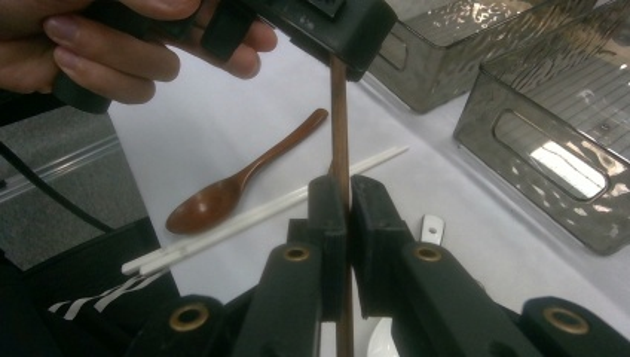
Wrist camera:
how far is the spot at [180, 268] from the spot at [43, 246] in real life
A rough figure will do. approx. 104 cm
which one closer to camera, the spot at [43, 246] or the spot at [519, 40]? the spot at [519, 40]
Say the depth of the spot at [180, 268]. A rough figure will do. approx. 24 cm
